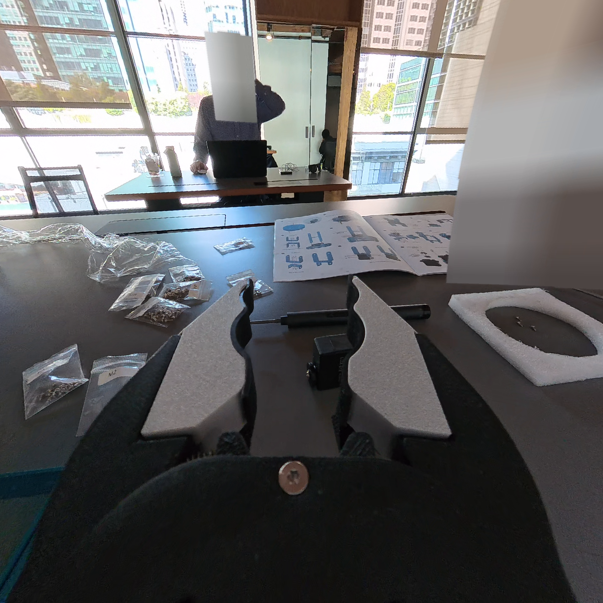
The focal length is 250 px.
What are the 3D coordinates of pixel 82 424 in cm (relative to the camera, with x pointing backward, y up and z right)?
(-17.7, -8.6, -15.3)

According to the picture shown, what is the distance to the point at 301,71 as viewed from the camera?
236.7 centimetres

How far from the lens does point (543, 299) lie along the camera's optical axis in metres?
0.286

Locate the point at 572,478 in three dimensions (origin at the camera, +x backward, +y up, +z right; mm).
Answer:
(-151, -106, 161)

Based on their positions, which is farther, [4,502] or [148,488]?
[4,502]

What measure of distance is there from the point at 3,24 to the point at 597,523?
14.060 ft

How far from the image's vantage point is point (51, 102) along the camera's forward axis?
2.539 meters

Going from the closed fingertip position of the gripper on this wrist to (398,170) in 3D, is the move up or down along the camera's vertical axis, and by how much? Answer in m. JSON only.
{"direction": "up", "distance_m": 1.934}

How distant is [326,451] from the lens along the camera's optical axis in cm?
16.4

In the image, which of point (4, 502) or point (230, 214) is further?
point (230, 214)

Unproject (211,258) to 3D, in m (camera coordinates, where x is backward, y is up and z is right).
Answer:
(-0.408, 0.069, -0.145)

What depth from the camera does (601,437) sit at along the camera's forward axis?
171 millimetres

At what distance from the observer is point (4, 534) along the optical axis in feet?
0.430

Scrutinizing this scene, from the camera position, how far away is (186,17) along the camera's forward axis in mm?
2432

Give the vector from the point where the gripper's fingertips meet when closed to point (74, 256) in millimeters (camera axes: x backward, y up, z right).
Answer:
(-260, 59, -370)

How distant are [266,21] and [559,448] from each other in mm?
3170

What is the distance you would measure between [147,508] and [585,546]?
0.677 feet

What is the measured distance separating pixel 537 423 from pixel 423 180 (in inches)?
179.32

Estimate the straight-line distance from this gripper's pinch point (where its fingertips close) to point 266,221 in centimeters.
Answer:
45.9

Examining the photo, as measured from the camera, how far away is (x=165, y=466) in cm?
5.6

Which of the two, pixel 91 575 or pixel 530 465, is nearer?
pixel 91 575

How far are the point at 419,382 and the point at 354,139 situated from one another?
400.3cm

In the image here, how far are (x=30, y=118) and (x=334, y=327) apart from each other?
4080 mm

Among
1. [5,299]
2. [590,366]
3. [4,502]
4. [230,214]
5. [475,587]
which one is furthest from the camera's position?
[230,214]

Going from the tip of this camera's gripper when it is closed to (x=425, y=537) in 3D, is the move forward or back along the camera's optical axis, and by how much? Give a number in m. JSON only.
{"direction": "back", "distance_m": 0.110}

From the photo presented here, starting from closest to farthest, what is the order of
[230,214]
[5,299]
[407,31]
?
[5,299]
[230,214]
[407,31]

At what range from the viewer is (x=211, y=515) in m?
0.045
